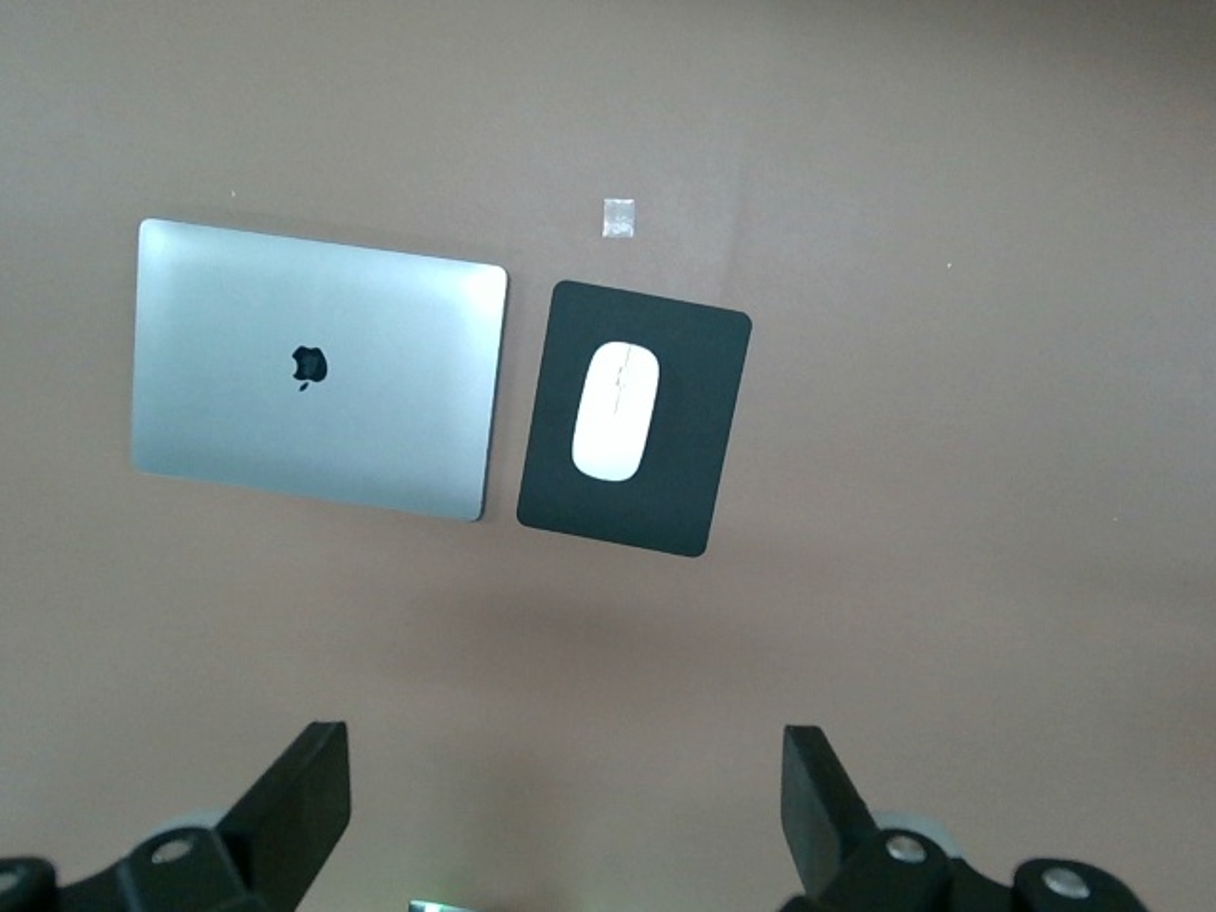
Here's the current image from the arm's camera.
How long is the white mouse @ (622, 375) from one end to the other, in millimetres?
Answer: 114 millimetres.
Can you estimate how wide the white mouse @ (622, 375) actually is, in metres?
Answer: 0.059 metres.
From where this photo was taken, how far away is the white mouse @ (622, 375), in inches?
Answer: 23.7 inches.
